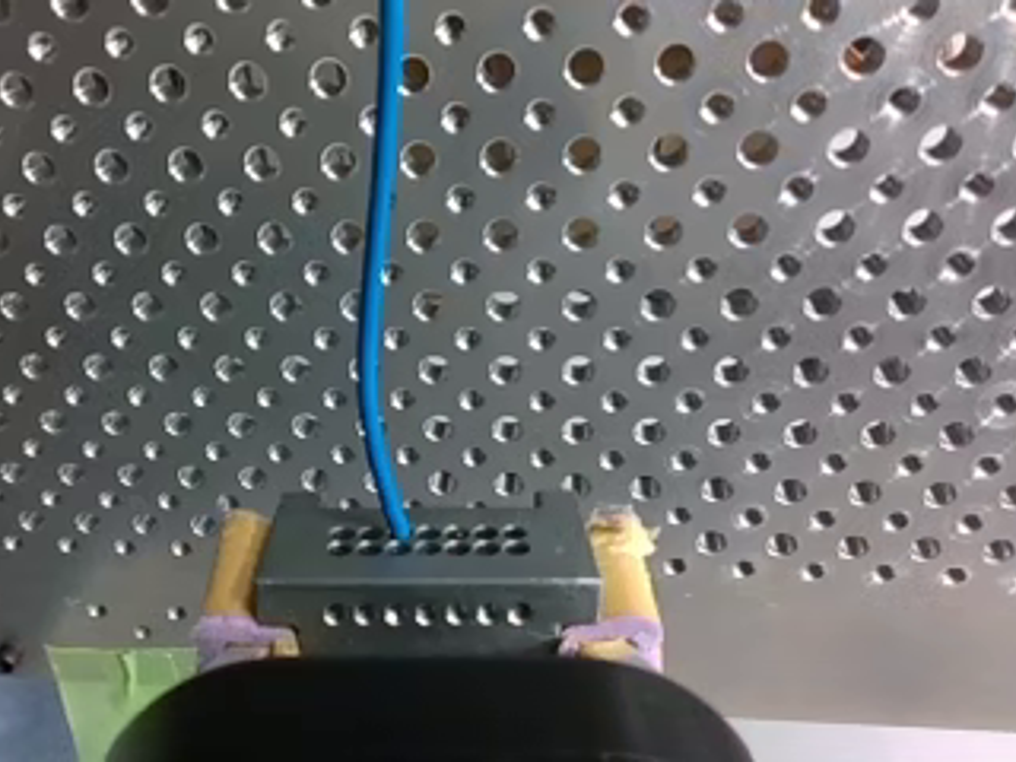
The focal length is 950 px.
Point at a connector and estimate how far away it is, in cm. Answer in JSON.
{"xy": [427, 579], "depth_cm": 10.7}
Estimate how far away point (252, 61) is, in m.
0.225
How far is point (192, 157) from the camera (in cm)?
24.4
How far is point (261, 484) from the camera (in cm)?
29.8
